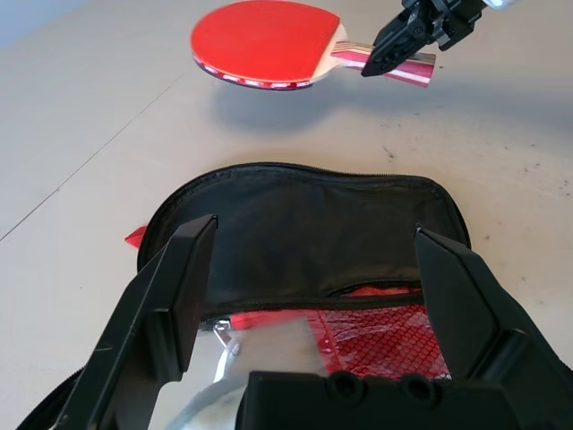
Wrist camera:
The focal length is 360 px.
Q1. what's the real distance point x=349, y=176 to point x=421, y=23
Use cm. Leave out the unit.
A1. 14.5

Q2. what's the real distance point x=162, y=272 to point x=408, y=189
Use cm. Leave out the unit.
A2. 25.9

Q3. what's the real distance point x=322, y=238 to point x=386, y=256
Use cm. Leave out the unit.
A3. 5.3

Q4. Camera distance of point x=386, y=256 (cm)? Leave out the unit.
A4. 27.4

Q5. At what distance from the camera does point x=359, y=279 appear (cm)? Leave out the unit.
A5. 26.4

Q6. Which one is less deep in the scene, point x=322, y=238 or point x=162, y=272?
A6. point x=162, y=272

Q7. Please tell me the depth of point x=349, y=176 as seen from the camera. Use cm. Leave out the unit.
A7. 32.4

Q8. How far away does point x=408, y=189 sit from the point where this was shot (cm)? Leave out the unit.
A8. 30.7

